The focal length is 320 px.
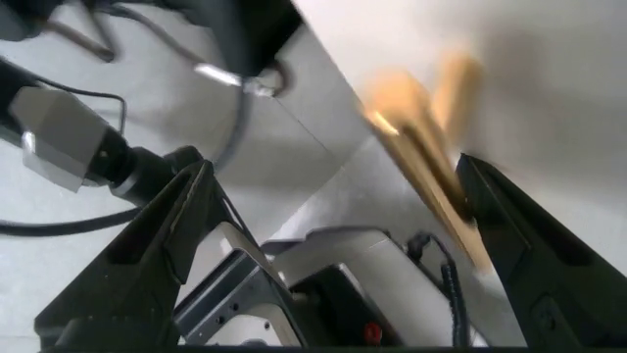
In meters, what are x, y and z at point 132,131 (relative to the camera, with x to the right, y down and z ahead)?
(-0.398, -0.096, 0.723)

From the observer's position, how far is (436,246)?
0.738m

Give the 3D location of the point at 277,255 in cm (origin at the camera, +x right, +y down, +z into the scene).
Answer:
(-8.1, 19.3, 78.1)

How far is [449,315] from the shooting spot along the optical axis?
662 millimetres

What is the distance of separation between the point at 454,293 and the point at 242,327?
1.488 ft

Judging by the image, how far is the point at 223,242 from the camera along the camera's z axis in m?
0.510

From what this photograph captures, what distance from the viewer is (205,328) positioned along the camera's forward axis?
0.460m

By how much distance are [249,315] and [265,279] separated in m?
0.055

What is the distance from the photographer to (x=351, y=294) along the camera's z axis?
706 millimetres

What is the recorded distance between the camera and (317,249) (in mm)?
755

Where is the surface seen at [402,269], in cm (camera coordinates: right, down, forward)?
(19.4, 20.2, 69.6)

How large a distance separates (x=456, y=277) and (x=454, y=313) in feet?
0.238

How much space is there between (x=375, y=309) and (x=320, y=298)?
4.74 inches

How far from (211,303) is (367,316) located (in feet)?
1.196

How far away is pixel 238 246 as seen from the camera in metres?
0.506

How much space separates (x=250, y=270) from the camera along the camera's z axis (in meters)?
0.496

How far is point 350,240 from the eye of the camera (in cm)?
73.4

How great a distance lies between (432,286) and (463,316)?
8.2 centimetres
